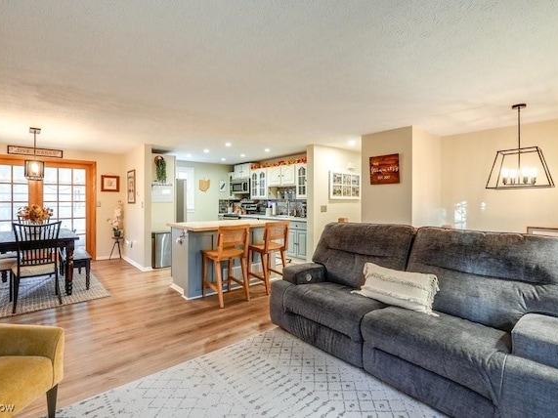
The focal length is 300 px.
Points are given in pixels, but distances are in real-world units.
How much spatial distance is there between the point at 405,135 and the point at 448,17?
262 centimetres

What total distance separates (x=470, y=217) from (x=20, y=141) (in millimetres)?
7495

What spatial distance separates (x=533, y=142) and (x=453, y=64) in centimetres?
274

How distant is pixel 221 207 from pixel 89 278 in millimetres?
4331

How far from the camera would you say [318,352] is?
8.18 feet

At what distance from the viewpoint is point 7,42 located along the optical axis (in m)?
1.87

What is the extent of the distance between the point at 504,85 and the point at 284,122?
90.7 inches

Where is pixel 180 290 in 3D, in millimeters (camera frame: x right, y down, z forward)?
(-1361, 1123, 4048)

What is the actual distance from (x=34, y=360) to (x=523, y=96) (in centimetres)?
441

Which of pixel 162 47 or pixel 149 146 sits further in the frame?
pixel 149 146

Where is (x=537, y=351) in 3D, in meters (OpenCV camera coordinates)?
(1.31, 0.72, 1.53)

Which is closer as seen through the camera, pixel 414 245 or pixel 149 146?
pixel 414 245

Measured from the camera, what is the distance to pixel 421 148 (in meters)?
4.33

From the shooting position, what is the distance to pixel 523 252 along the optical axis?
2073 millimetres

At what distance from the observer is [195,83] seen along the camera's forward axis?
259cm

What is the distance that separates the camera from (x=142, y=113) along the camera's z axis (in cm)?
348

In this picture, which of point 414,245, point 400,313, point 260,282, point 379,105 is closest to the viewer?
point 400,313

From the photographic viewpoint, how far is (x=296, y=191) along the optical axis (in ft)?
21.4

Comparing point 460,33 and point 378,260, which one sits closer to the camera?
point 460,33

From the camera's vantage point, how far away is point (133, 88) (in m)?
2.69

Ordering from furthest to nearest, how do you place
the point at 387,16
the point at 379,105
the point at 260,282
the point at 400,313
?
1. the point at 260,282
2. the point at 379,105
3. the point at 400,313
4. the point at 387,16

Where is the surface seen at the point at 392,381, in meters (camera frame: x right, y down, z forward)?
(0.75, 1.15, 1.99)

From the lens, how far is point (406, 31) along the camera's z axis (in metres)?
1.84
